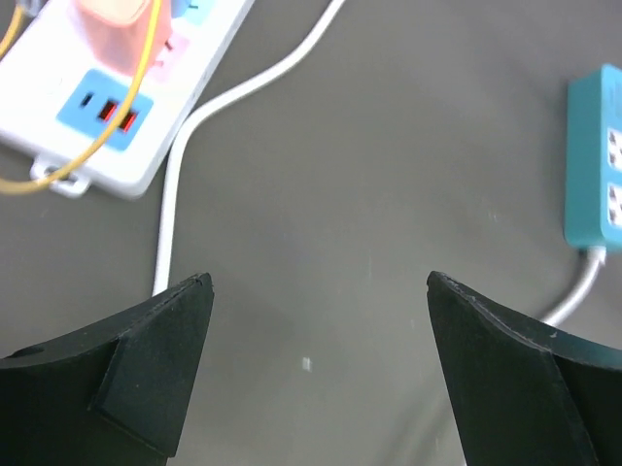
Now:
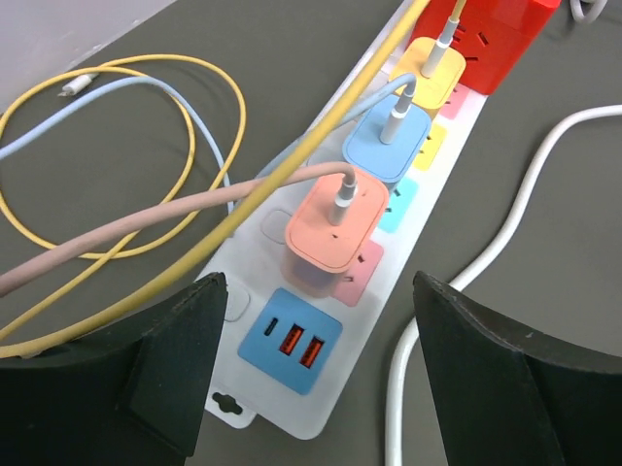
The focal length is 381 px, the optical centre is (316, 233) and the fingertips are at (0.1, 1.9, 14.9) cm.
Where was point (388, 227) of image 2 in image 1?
[195, 20]
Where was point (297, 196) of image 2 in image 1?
out of view
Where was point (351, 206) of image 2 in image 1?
out of view
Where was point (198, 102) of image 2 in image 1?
out of view
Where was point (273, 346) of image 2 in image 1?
[91, 114]
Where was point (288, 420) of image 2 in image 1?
[110, 167]
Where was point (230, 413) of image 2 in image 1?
[66, 181]
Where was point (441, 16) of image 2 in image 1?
out of view
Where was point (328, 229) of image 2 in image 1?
out of view
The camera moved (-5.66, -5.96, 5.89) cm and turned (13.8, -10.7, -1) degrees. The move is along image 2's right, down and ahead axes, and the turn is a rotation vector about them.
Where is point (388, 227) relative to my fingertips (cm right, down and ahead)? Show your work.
Match in image 1: (195, 20)
Lens distortion: small
Corrected for the turn = (195, 20) rotated by (-13.8, 10.7, 1) degrees = (280, 132)
Shift in x = 280 − 388 = -108 px
Pixels from centre = 280 − 316 = -36 px
Depth = (focal length × move right − pixels from centre × move ahead) ÷ shift = (381 × (-5.66) − (-36) × 5.89) ÷ (-108) = (-2156.46 − (-212.04)) ÷ (-108) = -1944.42 ÷ (-108) = 18.0 cm
Right of the camera = (x − centre x) × depth ÷ focal length = (388 − 316) × 18.0 ÷ 381 = 3.4 cm
Down from the camera = (y − centre y) × depth ÷ focal length = (227 − 233) × 18.0 ÷ 381 = -0.3 cm
From the fingertips = (right, down, depth) − fingertips = (3.4, -0.3, 18.0) − (0.1, 1.9, 14.9) = (3.3, -2.2, 3.1) cm
Between the fingers? no
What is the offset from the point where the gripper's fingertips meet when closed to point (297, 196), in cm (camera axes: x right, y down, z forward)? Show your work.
Match in image 1: out of view, so can't triangulate
Depth by eye ≈ 18.5 cm
Right of the camera = (x − centre x) × depth ÷ focal length = (297 − 316) × 18.5 ÷ 381 = -0.9 cm
Down from the camera = (y − centre y) × depth ÷ focal length = (196 − 233) × 18.5 ÷ 381 = -1.8 cm
From the fingertips = (right, down, depth) − fingertips = (-0.9, -1.8, 18.5) − (0.1, 1.9, 14.9) = (-1.0, -3.7, 3.6) cm
Between the fingers? no
